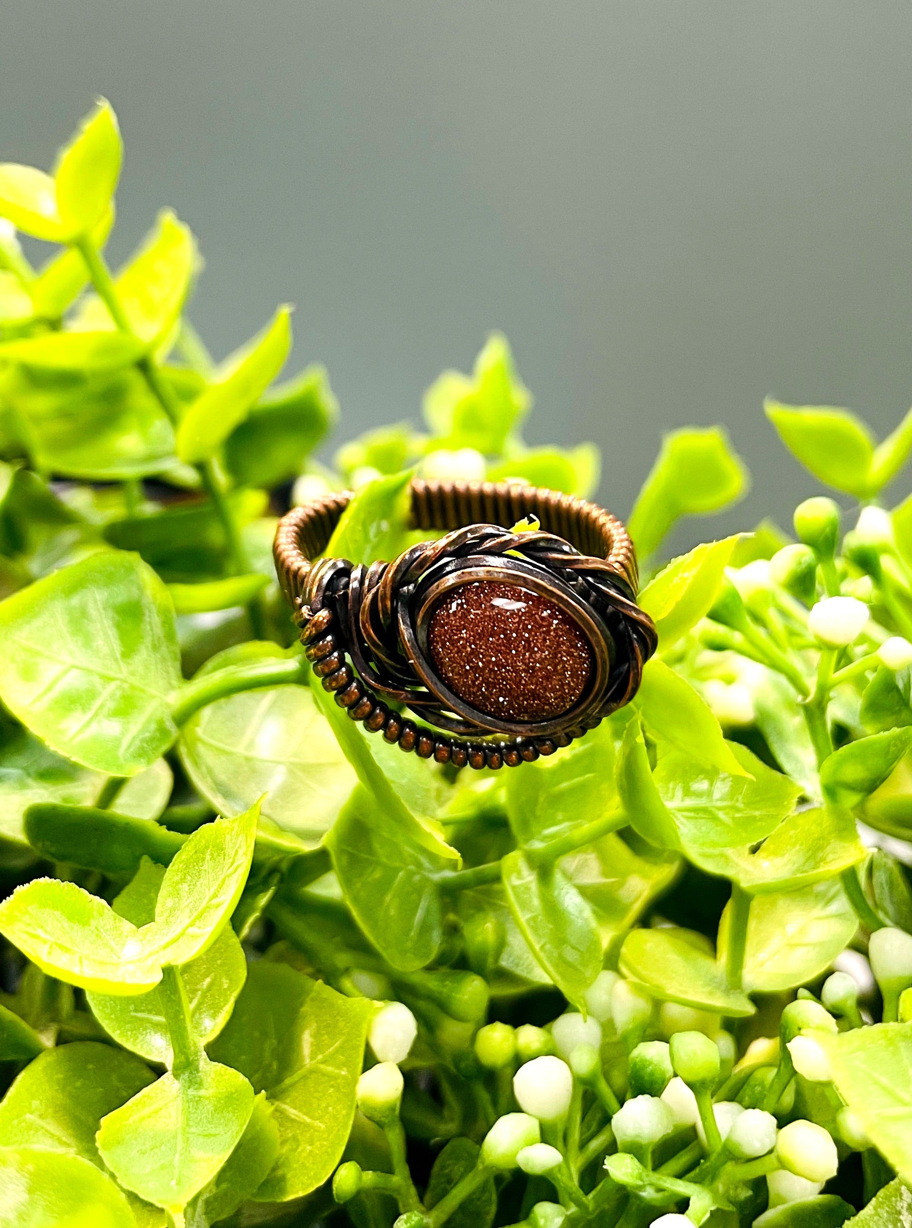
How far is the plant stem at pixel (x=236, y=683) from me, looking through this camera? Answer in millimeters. 107 millimeters
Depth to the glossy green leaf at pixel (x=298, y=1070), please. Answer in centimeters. 9.9 centimeters
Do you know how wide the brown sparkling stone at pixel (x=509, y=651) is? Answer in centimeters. 0.8 centimeters
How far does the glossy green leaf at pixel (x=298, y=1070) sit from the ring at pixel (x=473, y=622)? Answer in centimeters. 2.8 centimeters
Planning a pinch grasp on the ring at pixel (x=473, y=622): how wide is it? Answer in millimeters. 22 millimeters
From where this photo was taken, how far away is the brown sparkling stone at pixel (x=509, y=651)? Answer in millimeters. 109 millimeters
